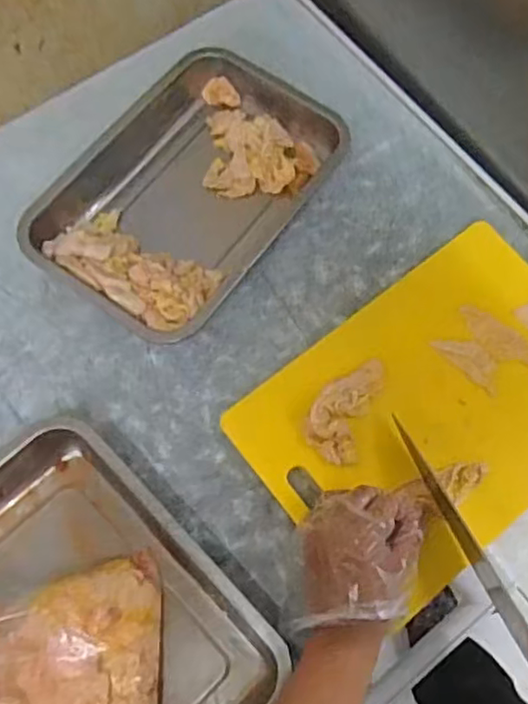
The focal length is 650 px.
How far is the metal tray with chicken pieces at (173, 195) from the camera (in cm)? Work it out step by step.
Endpoints: (274, 75), (86, 299)
Real size ≈ 30.7 cm
Size in the image = √((274 − 86)² + (299 − 75)²) = 292 px
Depth = focal length × real size / size in the image = 650 × 30.7 / 292 = 68.3 cm
